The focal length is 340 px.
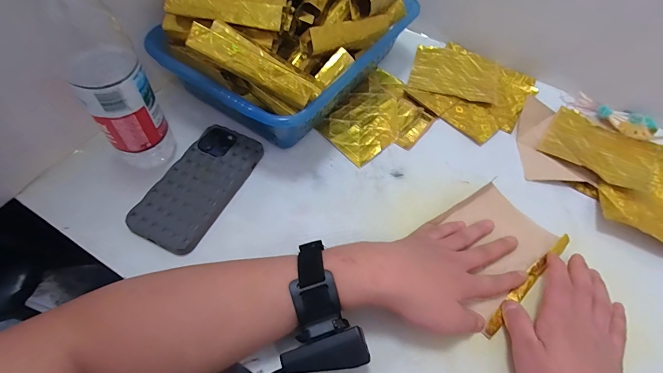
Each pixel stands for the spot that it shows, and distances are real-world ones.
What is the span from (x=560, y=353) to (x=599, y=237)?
190mm

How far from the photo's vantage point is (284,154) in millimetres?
435

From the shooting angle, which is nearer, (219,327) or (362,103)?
(219,327)

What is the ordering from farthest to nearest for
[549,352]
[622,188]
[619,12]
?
[619,12] > [622,188] > [549,352]

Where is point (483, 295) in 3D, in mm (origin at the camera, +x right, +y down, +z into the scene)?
(150, 107, 338)

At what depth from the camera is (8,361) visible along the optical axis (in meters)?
0.227

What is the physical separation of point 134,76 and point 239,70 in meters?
0.096

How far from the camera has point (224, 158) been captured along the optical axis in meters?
0.415

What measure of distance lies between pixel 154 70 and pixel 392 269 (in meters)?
0.392

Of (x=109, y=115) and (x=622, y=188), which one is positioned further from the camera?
(x=622, y=188)

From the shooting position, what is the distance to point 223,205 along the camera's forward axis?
0.389 meters

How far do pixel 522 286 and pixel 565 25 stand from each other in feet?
1.762

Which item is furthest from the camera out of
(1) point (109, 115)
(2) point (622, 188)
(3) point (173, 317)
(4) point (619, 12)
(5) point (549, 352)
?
(4) point (619, 12)

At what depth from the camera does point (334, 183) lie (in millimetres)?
421

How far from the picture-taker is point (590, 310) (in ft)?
1.062

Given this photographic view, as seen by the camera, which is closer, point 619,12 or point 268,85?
point 268,85

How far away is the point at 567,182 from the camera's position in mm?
438

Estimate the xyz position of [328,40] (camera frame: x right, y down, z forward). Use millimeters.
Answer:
(-4, -171, 403)

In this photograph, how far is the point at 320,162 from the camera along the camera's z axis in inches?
17.20

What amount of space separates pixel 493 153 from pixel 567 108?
16.6cm

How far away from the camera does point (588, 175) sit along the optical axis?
0.439m

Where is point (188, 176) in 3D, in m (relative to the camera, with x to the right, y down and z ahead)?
(-0.165, -0.012, 0.397)

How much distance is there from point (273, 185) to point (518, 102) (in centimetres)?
38.5
